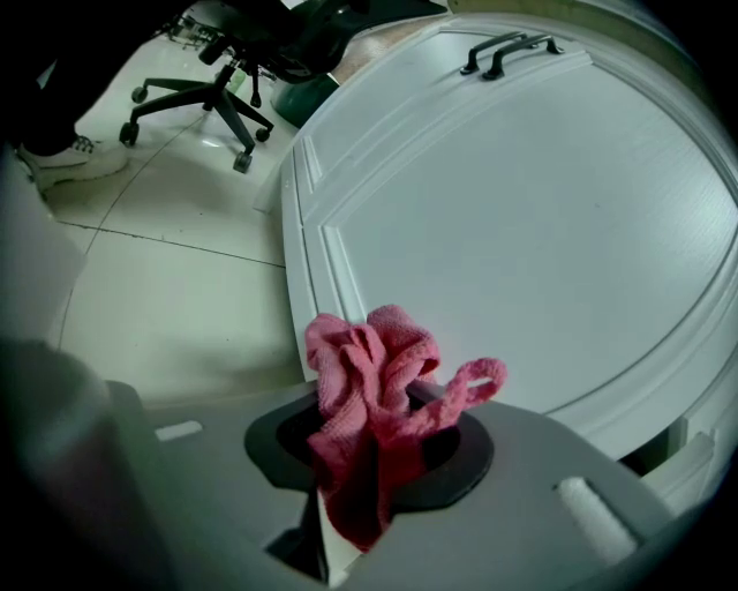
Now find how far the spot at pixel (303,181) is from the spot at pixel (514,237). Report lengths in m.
0.270
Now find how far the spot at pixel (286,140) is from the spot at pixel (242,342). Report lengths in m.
1.246
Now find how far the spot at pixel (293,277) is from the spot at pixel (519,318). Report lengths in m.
0.213
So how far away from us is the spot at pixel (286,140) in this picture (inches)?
32.9
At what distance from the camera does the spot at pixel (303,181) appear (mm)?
226
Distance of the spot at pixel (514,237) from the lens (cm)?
7.9
